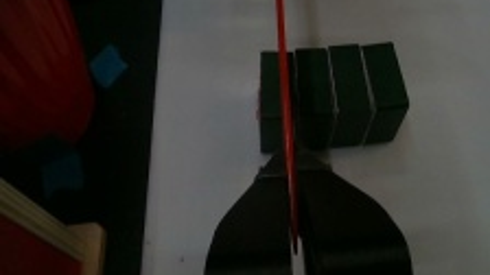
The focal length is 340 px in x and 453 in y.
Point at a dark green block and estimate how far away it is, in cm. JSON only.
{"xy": [390, 99], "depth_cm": 17.9}
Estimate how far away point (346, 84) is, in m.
0.18
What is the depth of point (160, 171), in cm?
20.0
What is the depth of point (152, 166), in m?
0.20
